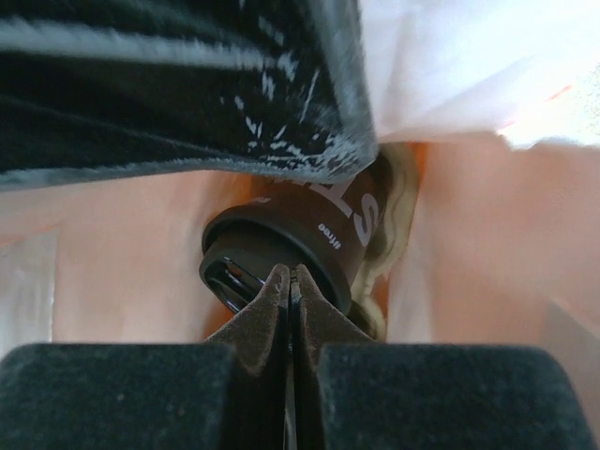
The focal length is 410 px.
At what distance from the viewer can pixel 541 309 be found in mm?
314

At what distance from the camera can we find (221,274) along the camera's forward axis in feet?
0.682

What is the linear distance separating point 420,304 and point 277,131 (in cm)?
29.3

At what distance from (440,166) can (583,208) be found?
0.364 feet

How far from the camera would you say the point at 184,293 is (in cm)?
33.5

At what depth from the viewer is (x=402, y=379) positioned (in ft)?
0.105

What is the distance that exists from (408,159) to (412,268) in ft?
0.283

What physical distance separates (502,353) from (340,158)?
47mm

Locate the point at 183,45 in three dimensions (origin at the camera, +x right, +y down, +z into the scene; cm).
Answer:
(-1.3, -2.0, 4.6)

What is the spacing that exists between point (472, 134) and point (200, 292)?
0.829 feet

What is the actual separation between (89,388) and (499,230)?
0.338 m

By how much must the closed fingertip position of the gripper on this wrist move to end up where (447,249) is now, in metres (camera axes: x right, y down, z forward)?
(0.121, 0.002, 0.177)

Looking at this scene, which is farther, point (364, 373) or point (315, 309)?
point (315, 309)

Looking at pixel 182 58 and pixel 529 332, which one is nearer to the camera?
pixel 182 58

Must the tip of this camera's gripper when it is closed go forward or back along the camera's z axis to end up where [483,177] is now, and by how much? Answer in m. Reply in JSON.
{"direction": "forward", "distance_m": 0.174}

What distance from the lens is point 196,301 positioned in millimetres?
337

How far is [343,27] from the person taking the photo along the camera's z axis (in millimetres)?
48

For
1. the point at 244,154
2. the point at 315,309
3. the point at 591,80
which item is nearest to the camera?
the point at 244,154

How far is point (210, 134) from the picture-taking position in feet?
0.202

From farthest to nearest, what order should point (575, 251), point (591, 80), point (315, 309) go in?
1. point (575, 251)
2. point (591, 80)
3. point (315, 309)

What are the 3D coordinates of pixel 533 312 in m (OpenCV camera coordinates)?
(0.181, 0.068, 0.314)

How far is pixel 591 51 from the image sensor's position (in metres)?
0.285

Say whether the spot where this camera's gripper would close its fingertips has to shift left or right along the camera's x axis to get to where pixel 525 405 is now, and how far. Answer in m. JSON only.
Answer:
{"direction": "right", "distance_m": 0.021}

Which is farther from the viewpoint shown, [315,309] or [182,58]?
[315,309]

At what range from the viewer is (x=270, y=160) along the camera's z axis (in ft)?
0.230

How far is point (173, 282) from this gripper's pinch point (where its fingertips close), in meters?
0.212

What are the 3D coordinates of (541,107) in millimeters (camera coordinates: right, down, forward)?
(175, -85, 297)
